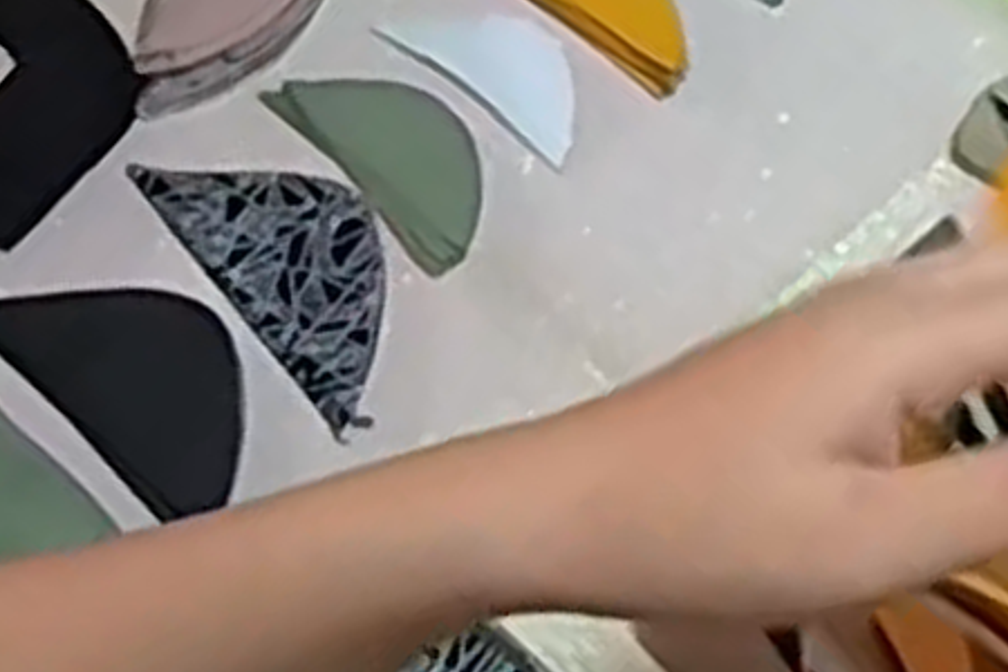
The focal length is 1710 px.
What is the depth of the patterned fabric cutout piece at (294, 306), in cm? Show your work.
Edges: (136, 165), (351, 434)
True size ≈ 14.4 cm
Size in pixels = √((351 - 136)² + (434 - 165)²) = 344 px
Distance = focal length × true size / size in pixels = 1710 × 14.4 / 344 = 71.6 cm
